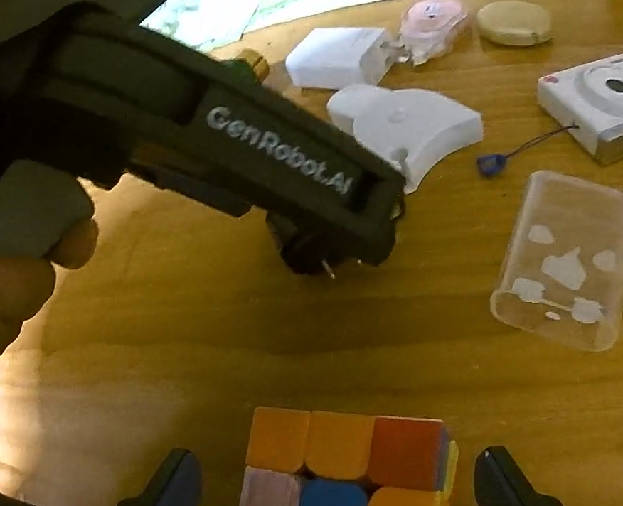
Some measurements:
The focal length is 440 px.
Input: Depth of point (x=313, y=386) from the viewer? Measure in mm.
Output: That's 173 millimeters.
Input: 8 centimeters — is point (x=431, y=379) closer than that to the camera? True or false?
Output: false
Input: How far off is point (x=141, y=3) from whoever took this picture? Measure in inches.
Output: Estimated at 3 inches.
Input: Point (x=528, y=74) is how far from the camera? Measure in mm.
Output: It's 229 millimeters away.
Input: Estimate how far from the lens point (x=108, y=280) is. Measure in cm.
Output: Estimated at 26 centimeters.
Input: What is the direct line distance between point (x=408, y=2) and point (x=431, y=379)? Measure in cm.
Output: ~31 centimeters
